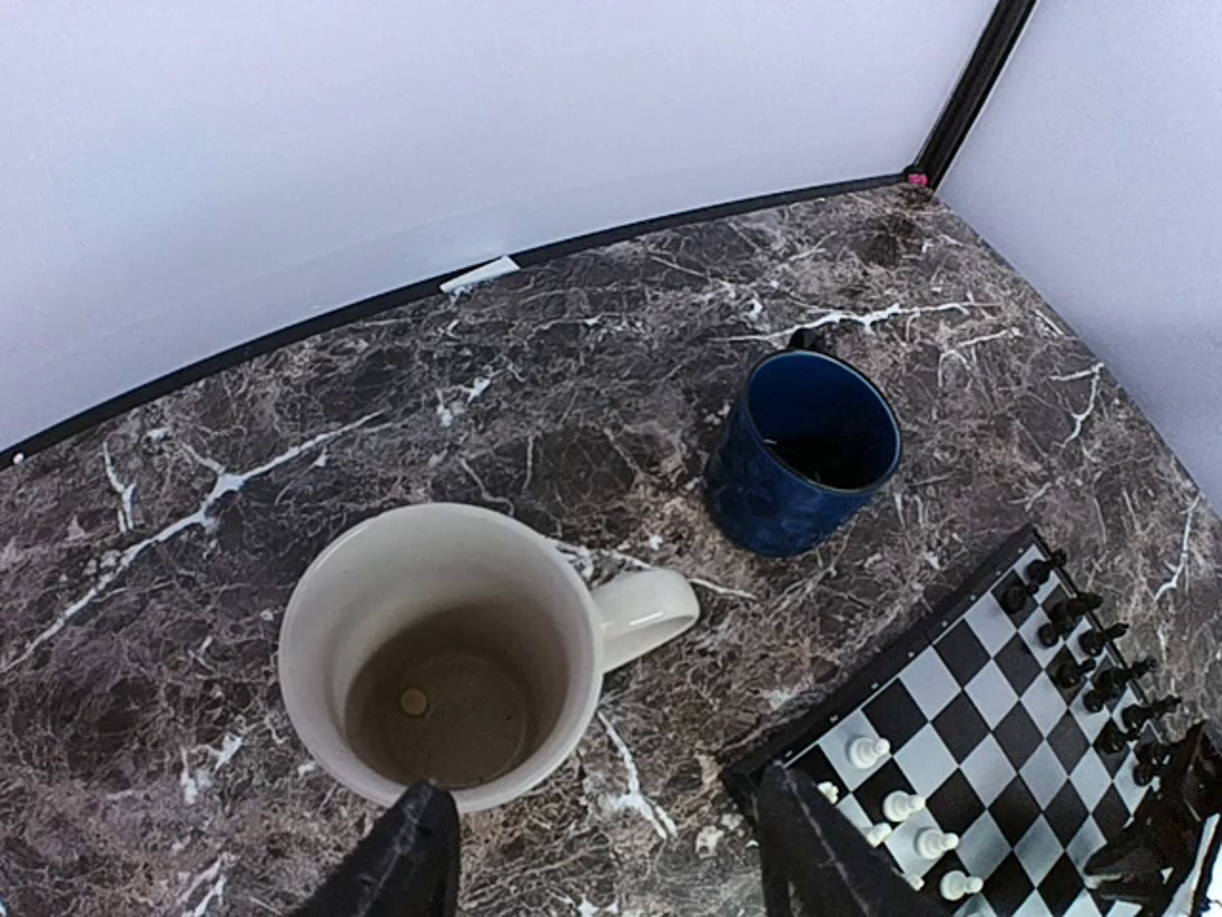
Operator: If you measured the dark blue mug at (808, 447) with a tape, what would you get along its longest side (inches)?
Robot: Judging from the image, the dark blue mug at (808, 447) is about 4.5 in long.
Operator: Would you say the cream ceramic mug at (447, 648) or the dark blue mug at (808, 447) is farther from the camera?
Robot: Comparing the cream ceramic mug at (447, 648) with the dark blue mug at (808, 447), the object at greater depth is the dark blue mug.
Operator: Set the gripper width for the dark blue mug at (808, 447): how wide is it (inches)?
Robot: From the image, the width of the dark blue mug at (808, 447) is estimated at 3.1 in.
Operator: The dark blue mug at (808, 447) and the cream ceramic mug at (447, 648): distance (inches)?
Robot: The 3D distance between the dark blue mug at (808, 447) and the cream ceramic mug at (447, 648) comes to 9.2 in.
